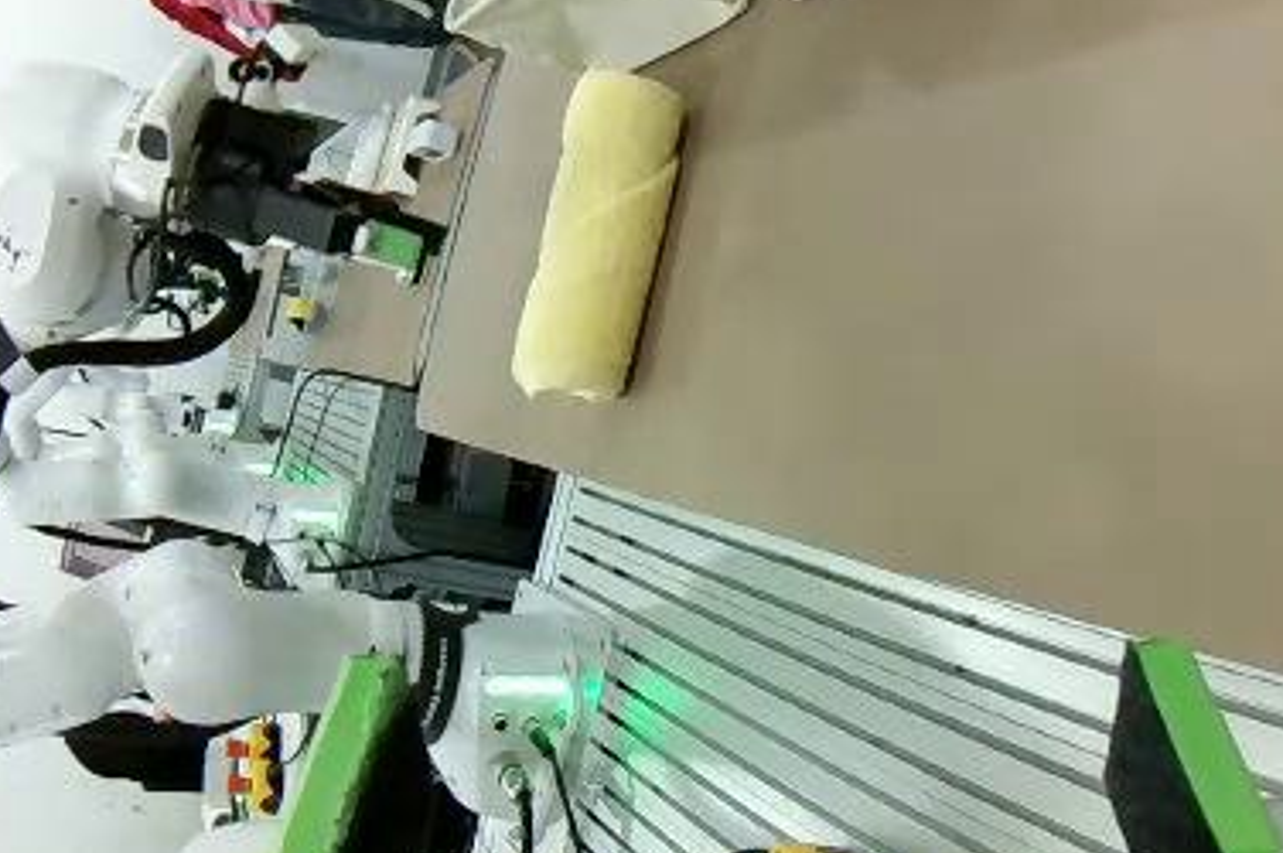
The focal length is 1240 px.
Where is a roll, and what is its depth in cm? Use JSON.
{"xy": [605, 233], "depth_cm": 78.5}
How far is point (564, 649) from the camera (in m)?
1.061
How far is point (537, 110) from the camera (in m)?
1.141
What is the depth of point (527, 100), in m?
1.178
